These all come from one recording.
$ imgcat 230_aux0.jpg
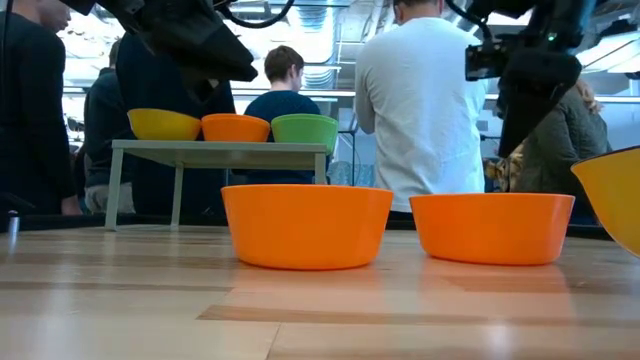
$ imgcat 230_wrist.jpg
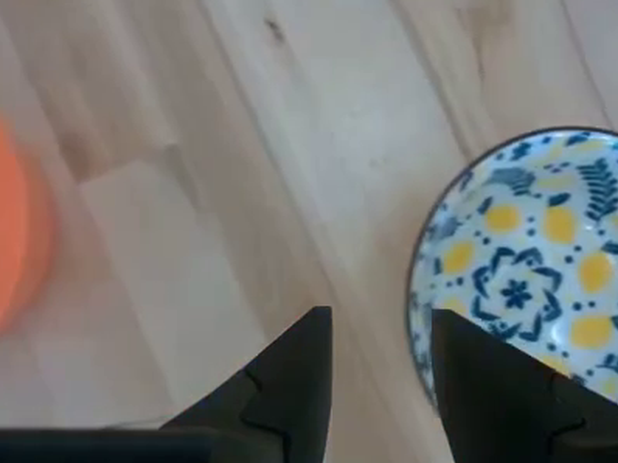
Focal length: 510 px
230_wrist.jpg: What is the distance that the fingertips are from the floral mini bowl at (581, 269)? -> ~14.0 cm
